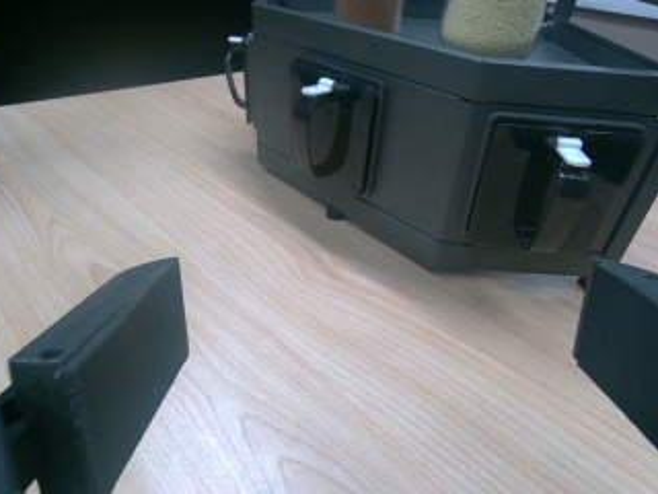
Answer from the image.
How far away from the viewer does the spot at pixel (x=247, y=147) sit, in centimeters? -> 48.8 cm
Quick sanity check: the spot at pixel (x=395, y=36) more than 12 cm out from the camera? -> yes
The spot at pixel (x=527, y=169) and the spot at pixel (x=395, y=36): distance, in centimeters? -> 11.4 cm
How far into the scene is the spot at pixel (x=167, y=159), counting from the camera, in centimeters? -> 44.6 cm
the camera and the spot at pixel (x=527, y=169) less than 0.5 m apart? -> yes
